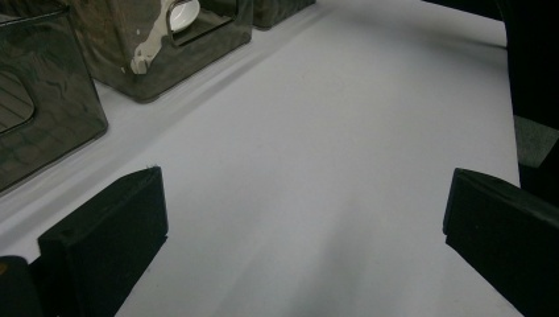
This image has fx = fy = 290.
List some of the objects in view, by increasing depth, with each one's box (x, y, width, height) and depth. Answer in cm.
transparent gray plastic bin: [0, 0, 107, 192], 15.3 cm
transparent gray plastic bin: [63, 0, 190, 103], 18.4 cm

